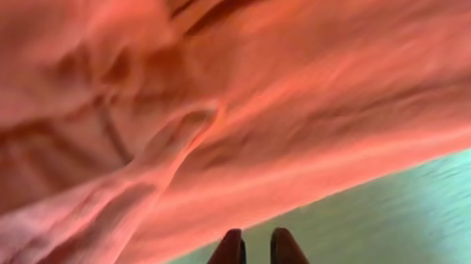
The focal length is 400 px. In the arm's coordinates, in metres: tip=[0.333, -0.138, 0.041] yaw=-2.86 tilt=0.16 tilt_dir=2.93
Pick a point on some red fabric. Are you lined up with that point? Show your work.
Red fabric: pixel (162, 68)
Spot straight below the gripper: (243, 158)
Offset right in the picture ≈ -0.021 m
Offset up in the picture ≈ 0.033 m
Picture right, in the arm's axes = (cos(yaw), sin(yaw)) = (cos(-2.86), sin(-2.86)) = (-0.961, -0.278)
Picture up, in the arm's axes = (-sin(yaw), cos(yaw)) = (0.278, -0.961)
Move = offset right × picture right + offset up × picture up = -0.021 × (-0.961, -0.278) + 0.033 × (0.278, -0.961) = (0.029, -0.026) m
Target = tip + move = (0.333, -0.138) + (0.029, -0.026) = (0.362, -0.164) m
Distance to move = √(0.029² + (-0.026)²) = 0.039 m
Lined up (within 0.02 m)? 0.039 ≥ 0.02, so no
